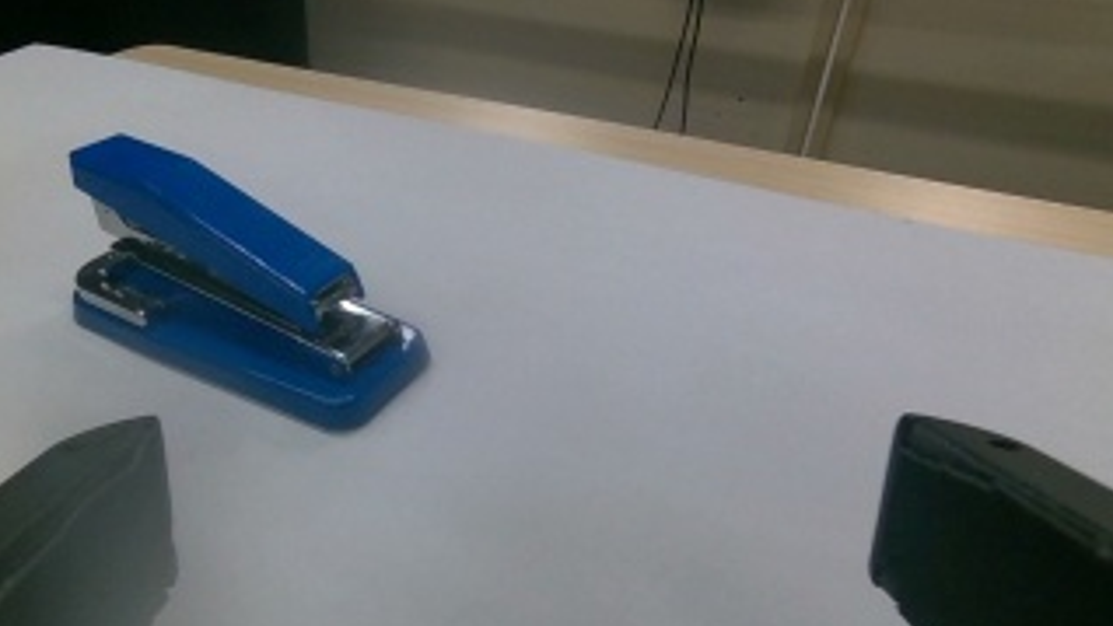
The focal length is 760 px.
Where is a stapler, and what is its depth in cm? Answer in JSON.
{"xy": [222, 292], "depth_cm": 24.9}
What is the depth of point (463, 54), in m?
1.508
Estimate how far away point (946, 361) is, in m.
0.249
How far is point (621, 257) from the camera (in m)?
0.307
